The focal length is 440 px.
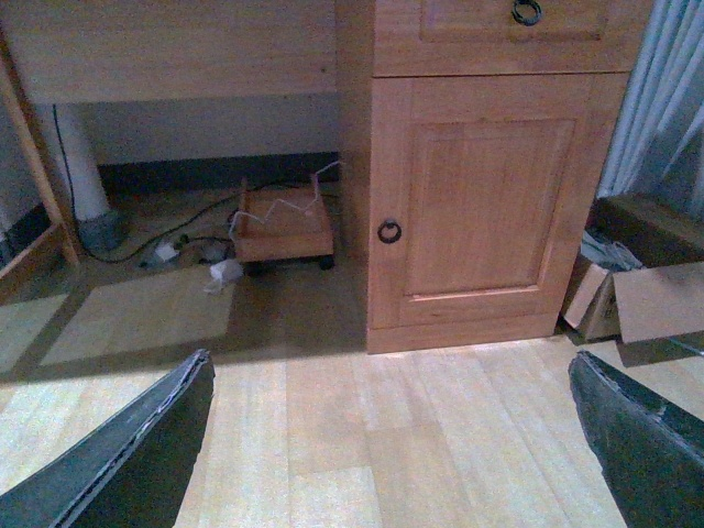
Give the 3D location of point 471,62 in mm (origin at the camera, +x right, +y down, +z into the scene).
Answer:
(176, -306, 642)

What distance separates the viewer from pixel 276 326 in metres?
1.00

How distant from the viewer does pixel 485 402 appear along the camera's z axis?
0.80 metres

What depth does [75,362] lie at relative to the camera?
0.90 m

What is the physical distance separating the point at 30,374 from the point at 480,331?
2.989 feet

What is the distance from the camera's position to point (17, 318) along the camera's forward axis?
1.03 m

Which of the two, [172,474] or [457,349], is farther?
[457,349]

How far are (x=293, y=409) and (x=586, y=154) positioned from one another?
676mm

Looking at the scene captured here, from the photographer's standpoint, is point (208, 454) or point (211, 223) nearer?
point (208, 454)

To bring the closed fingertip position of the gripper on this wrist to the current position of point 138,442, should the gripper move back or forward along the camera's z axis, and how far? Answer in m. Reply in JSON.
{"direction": "back", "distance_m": 0.029}

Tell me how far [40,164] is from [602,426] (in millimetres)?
1311

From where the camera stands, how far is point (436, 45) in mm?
625

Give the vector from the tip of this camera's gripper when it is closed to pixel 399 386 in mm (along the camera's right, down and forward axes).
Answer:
(83, 201, 732)

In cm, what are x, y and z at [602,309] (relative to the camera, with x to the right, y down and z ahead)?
(46.9, 7.6, 81.6)

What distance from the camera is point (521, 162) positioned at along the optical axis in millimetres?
727

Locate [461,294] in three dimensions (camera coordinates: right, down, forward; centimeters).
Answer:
(20.9, 4.8, 84.1)

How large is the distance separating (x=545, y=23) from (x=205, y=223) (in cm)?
114.2

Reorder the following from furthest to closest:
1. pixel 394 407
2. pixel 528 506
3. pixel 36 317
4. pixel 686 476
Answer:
pixel 36 317, pixel 394 407, pixel 528 506, pixel 686 476

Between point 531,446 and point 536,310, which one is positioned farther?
point 536,310

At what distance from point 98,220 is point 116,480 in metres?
1.42

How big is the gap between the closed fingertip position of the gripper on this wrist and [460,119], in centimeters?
65.0

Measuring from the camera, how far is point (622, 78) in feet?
2.20

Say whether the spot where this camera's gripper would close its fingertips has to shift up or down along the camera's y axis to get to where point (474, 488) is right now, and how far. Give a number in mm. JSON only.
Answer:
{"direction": "down", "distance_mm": 308}

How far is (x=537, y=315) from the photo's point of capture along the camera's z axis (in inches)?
35.09

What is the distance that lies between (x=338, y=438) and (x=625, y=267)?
0.62 metres

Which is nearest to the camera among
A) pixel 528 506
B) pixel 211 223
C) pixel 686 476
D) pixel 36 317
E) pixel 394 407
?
pixel 686 476

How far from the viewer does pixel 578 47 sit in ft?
2.13
